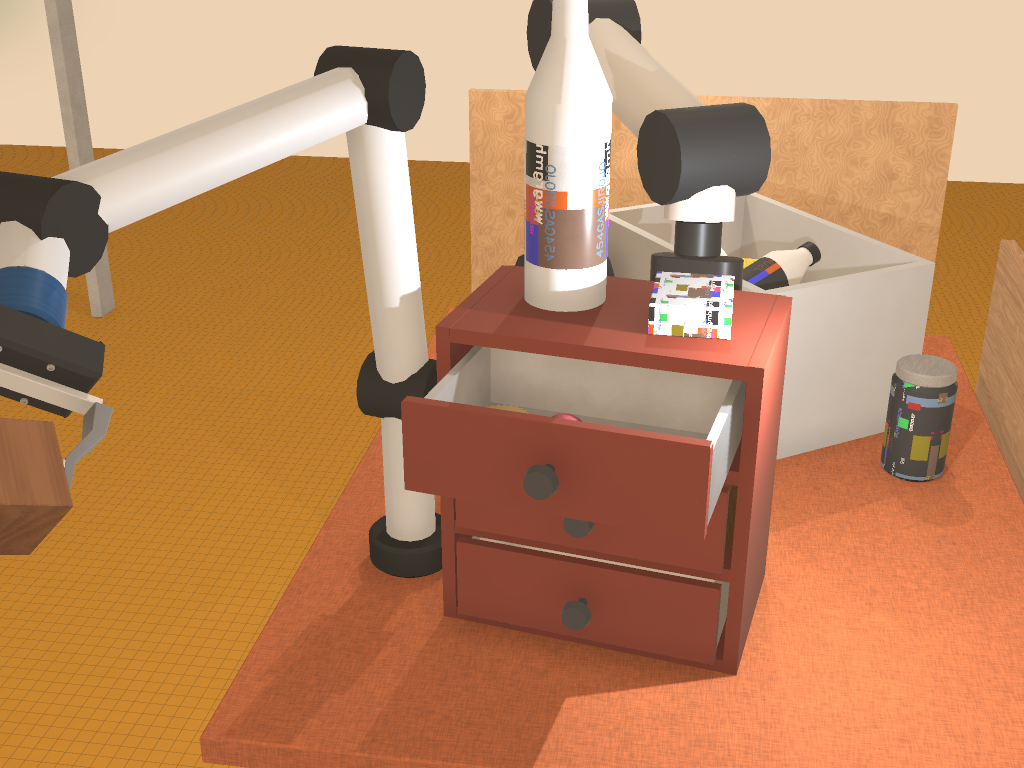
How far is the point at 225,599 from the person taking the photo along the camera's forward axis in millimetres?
2671

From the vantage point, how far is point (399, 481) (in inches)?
48.30

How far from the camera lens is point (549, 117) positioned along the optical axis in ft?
3.395

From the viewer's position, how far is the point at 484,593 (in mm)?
1152

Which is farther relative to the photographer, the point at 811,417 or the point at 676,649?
the point at 811,417

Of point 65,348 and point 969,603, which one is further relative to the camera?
point 969,603

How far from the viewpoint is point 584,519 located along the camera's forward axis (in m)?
0.952

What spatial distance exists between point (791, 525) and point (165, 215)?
4.509 meters

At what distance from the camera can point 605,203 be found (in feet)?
3.550

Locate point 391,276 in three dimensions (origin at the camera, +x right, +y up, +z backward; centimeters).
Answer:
(-11.1, 9.9, -111.8)

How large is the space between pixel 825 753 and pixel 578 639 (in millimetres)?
250

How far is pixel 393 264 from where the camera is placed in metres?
1.113

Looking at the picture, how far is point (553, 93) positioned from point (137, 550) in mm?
2136

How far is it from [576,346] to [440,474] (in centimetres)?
16.2

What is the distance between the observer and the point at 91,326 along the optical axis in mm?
4156

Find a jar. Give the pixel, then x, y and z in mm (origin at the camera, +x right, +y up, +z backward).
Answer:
(919,417), at (468, -38, -1401)

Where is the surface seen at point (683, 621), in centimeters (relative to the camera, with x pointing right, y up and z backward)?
(15.3, -21.2, -109.1)
